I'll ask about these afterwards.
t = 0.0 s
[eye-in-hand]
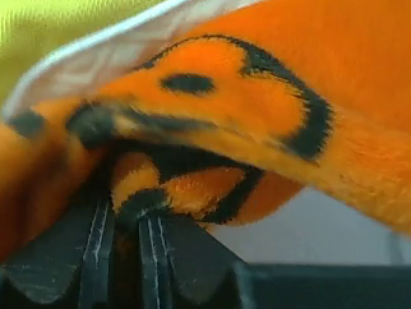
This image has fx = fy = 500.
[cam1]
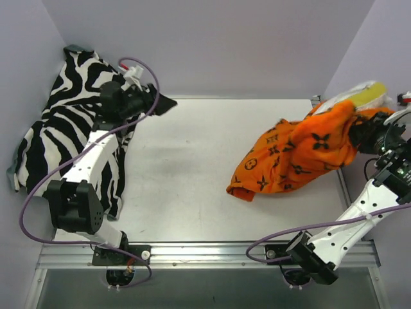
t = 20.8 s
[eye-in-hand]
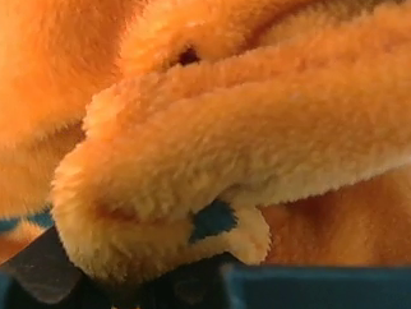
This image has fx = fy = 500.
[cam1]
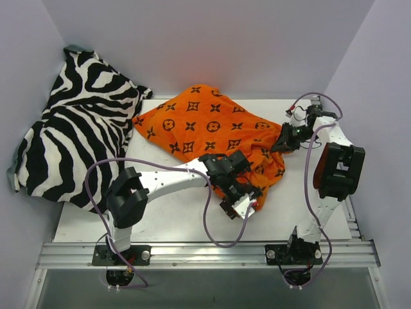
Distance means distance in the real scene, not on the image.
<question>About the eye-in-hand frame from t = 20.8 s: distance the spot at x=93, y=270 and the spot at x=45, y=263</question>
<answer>0.3in</answer>
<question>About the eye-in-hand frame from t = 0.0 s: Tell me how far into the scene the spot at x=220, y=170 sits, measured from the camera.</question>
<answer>4.7in</answer>
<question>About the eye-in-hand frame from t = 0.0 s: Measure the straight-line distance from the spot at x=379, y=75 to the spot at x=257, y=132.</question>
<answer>2.3in</answer>
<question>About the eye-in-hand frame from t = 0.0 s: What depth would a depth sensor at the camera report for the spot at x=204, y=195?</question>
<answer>4.6in</answer>
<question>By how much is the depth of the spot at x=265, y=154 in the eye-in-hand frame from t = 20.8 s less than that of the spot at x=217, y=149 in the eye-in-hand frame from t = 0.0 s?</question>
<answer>1.2in</answer>
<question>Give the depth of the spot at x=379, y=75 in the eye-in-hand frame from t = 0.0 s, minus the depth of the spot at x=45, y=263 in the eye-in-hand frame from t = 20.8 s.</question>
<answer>2.9in</answer>
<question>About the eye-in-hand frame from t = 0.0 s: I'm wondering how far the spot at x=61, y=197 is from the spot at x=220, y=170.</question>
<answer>1.5in</answer>
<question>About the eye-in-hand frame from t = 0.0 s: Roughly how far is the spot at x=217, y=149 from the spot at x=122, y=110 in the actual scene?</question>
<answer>0.9in</answer>
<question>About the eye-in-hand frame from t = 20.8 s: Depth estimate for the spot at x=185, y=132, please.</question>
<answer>3.2in</answer>
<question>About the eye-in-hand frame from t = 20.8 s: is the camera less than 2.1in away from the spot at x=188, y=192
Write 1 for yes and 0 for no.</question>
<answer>0</answer>
